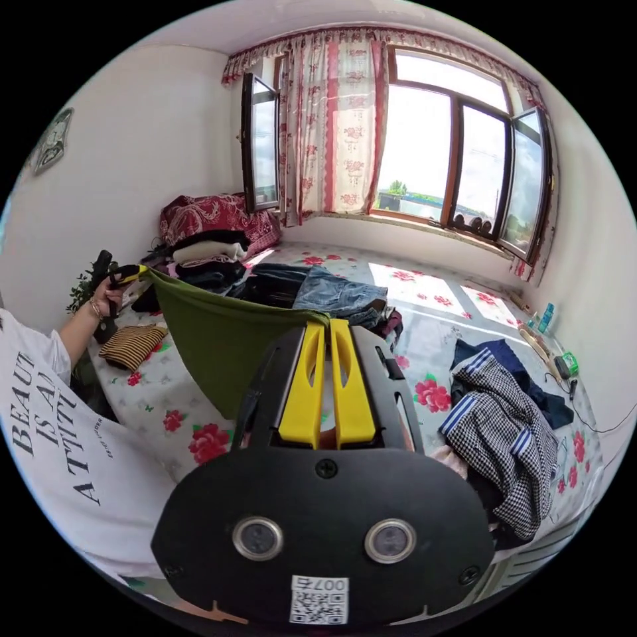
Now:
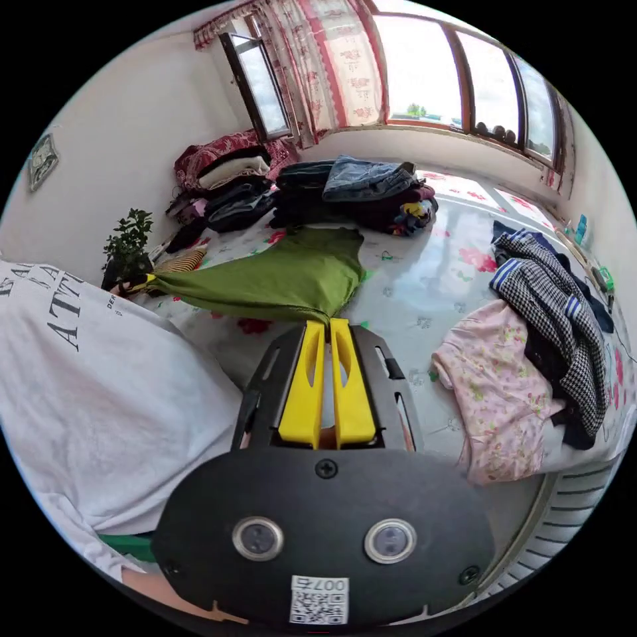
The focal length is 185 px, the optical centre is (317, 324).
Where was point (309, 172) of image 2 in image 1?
[281, 276]
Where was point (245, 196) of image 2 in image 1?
[215, 286]
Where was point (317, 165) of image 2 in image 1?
[290, 270]
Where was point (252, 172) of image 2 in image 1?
[227, 259]
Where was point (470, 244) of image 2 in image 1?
[428, 375]
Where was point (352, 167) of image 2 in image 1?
[323, 285]
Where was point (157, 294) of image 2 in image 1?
[115, 364]
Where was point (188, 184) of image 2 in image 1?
[168, 239]
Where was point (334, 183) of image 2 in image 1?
[302, 305]
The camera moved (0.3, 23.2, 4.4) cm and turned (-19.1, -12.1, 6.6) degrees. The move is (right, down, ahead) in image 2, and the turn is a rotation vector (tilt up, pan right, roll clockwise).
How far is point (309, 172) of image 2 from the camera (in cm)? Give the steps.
In image 1: (281, 276)
Lens distortion: too large to triangulate
Depth by eye ≈ 67.8 cm
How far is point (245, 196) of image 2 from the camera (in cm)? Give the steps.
In image 1: (215, 286)
Lens distortion: too large to triangulate
Depth by eye ≈ 77.9 cm
